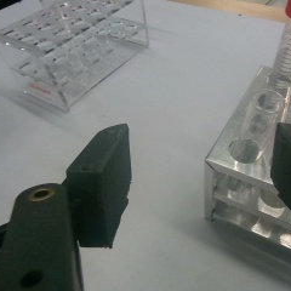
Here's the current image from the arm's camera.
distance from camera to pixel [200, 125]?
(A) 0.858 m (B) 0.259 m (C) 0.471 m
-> (B) 0.259 m
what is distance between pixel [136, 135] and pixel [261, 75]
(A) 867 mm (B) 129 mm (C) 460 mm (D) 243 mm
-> (B) 129 mm
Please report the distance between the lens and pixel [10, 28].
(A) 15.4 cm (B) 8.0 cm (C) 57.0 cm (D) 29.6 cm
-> (D) 29.6 cm
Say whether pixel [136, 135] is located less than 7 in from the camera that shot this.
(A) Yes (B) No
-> (B) No
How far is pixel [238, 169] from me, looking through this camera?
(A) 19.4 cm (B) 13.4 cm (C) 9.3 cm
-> (B) 13.4 cm
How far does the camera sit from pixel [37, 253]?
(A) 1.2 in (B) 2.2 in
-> (B) 2.2 in
